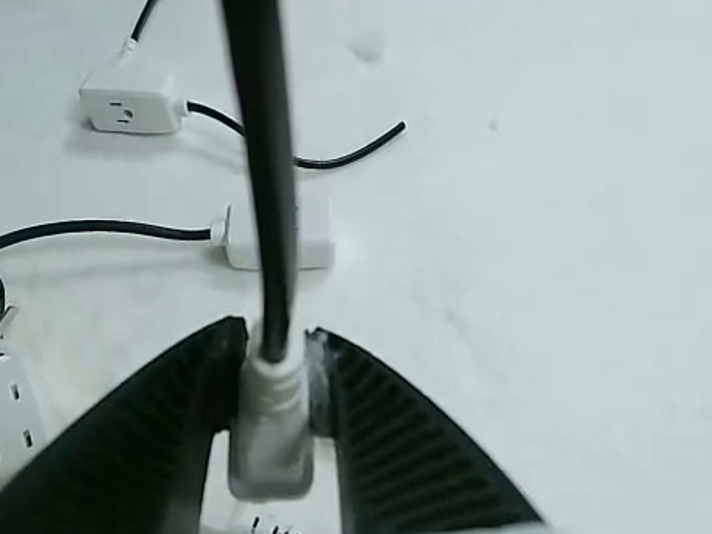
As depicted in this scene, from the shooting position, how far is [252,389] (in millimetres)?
118

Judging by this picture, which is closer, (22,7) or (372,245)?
(372,245)

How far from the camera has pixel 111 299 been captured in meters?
0.31

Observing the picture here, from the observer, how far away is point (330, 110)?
382 millimetres

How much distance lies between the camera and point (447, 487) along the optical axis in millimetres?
95

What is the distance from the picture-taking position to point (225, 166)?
35.7 cm

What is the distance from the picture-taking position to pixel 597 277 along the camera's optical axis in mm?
318

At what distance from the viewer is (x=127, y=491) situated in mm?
90

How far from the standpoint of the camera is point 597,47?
41.2 centimetres

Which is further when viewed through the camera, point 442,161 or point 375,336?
point 442,161

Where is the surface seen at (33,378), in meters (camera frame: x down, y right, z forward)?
(0.044, -0.127, 0.273)

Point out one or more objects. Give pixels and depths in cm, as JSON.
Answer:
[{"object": "white plug", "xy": [266, 441], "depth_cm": 12.0}]

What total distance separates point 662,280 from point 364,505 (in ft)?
0.86

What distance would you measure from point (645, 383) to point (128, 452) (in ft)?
0.79

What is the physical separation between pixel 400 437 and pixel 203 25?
379 millimetres

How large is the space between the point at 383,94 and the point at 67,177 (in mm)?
174

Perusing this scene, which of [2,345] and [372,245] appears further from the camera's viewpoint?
[372,245]

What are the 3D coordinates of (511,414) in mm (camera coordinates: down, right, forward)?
(56, 59, 281)
